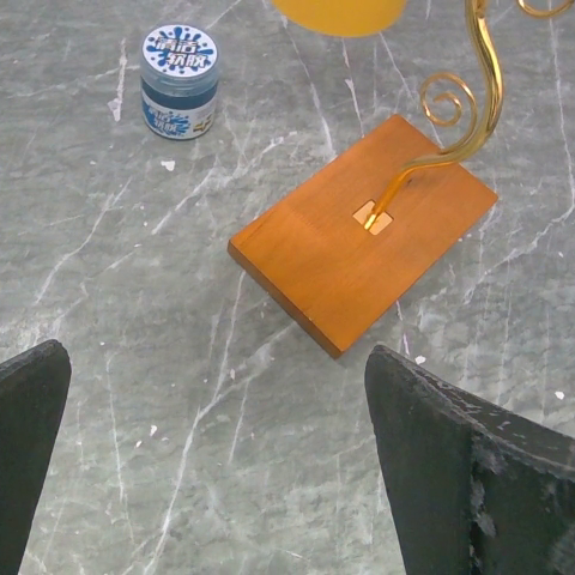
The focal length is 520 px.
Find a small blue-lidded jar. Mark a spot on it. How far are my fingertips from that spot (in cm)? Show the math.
Where the fingertips would meet: at (215, 351), depth ≈ 14.9 cm
Small blue-lidded jar: at (180, 48), depth ≈ 40.5 cm
Ahead = object depth − fingertip depth = 40.5 − 14.9 = 25.6 cm
Right of the fingertips ≈ -3.9 cm
Down from the fingertips ≈ -20.8 cm
Distance = √(ahead² + right² + down²) = √(25.6² + (-3.9)² + (-20.8)²) = 33.2 cm
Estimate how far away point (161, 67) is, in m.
0.39
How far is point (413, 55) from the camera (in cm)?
53.5
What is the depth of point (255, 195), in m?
0.44
